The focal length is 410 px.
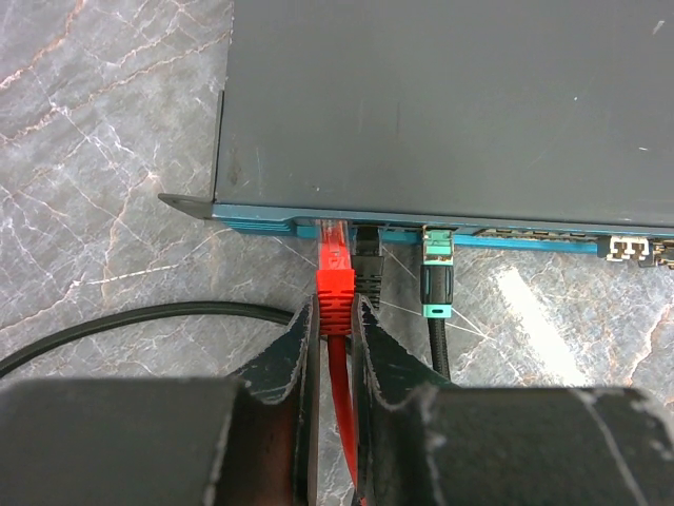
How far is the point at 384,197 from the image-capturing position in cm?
14.1

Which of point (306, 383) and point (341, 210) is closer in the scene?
point (306, 383)

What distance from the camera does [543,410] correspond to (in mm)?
33

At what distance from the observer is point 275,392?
0.228 ft

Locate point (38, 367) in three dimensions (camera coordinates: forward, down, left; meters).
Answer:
(0.181, 0.050, 0.135)

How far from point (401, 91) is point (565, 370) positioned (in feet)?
0.44

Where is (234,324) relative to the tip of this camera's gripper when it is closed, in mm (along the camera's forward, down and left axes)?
(31, 12, 46)

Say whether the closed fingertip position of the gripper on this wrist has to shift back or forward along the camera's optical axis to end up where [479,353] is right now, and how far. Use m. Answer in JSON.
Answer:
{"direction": "forward", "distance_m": 0.027}

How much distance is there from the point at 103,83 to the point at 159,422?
211mm

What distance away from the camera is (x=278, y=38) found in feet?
0.48

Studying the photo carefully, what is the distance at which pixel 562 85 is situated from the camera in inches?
5.65

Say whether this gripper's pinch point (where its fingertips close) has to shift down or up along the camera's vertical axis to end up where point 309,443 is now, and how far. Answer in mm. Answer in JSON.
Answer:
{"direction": "down", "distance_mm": 23}

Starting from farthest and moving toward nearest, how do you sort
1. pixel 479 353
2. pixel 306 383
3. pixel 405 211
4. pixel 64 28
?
1. pixel 64 28
2. pixel 479 353
3. pixel 405 211
4. pixel 306 383

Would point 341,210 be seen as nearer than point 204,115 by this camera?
Yes

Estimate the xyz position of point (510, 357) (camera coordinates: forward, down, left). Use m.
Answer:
(0.176, 0.044, -0.072)

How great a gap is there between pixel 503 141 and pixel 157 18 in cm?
17.1

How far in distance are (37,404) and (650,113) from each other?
18.1cm

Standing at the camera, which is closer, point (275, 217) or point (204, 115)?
point (275, 217)

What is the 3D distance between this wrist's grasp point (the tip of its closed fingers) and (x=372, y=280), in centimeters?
1.9

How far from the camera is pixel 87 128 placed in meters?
0.19

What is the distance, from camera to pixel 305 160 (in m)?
0.14

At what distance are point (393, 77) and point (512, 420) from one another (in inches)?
5.35

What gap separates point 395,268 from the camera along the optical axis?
7.15 inches

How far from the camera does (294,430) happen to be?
6.5 centimetres

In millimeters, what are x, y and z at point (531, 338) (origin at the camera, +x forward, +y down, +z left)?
(177, 36, -81)

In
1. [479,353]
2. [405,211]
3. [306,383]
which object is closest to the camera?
[306,383]

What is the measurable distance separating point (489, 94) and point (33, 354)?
214 millimetres
